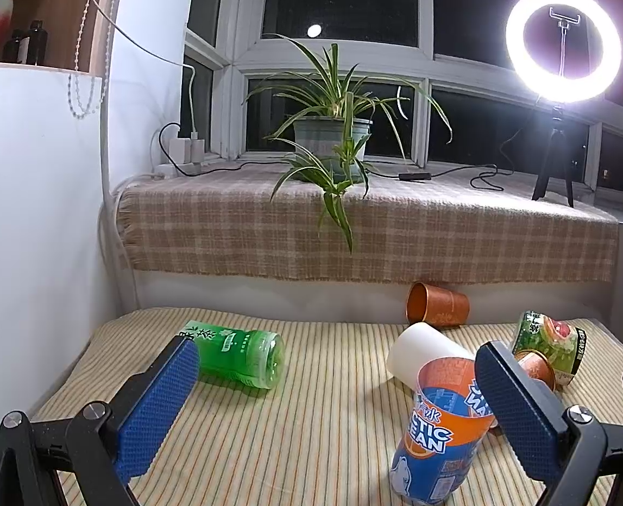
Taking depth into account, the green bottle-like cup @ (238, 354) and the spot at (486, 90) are one hundred twenty-eight centimetres apart.
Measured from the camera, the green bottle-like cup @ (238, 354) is thirty-four centimetres away.
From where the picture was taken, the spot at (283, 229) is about forty-eight centimetres away.
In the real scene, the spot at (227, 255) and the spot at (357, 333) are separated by twenty-three centimetres, point to point.
